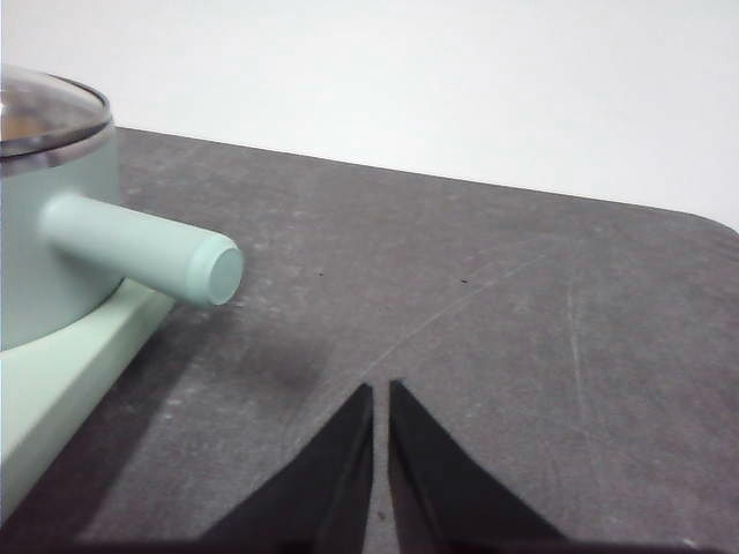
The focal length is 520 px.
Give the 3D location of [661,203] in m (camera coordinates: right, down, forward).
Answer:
(0.387, -0.098, 0.719)

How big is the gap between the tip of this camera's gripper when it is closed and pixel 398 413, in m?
0.020

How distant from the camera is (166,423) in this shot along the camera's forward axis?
28.3 centimetres

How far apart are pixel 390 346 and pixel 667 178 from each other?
536mm

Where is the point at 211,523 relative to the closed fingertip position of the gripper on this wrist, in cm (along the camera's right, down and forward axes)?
(-7.6, 8.3, 11.4)

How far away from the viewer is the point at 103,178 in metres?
0.253

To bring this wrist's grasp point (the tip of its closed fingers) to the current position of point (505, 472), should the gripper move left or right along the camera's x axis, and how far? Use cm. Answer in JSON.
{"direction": "right", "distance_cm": 6.8}

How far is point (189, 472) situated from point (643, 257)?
1.662ft

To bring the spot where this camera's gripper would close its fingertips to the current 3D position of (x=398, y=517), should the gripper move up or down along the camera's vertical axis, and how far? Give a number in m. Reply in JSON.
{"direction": "down", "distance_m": 0.020}

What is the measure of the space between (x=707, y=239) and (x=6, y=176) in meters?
0.709

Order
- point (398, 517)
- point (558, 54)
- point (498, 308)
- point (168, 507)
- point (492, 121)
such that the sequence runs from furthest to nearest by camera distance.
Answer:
1. point (492, 121)
2. point (558, 54)
3. point (498, 308)
4. point (168, 507)
5. point (398, 517)

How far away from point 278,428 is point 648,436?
0.226m

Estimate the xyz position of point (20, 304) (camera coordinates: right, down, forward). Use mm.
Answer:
(-158, 13, 230)

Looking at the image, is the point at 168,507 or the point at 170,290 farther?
the point at 168,507

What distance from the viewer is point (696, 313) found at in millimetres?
476

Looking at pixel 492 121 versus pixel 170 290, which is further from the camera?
pixel 492 121

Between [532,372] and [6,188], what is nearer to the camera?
[6,188]

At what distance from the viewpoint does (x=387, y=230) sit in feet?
1.785

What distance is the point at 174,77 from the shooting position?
69.2cm

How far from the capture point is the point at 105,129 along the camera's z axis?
25.3 cm

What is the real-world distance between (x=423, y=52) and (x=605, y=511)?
558 millimetres

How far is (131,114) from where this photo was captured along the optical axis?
721 millimetres

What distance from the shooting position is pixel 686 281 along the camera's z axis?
0.534m

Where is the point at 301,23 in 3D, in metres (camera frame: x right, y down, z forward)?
(-0.095, -0.313, 0.649)

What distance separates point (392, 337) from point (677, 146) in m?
0.529

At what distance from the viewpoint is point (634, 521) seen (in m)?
0.269

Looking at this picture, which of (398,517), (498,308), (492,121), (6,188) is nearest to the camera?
(398,517)
